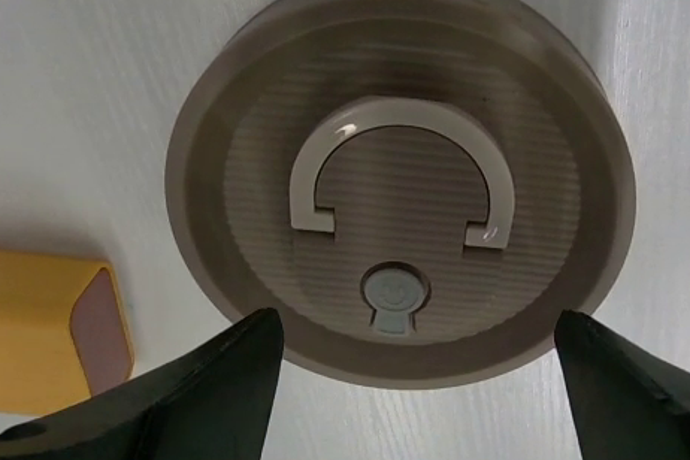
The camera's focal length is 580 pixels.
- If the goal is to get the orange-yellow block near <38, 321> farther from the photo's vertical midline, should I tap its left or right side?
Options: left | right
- right
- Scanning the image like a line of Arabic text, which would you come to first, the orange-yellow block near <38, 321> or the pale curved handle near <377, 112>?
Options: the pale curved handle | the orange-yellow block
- the pale curved handle
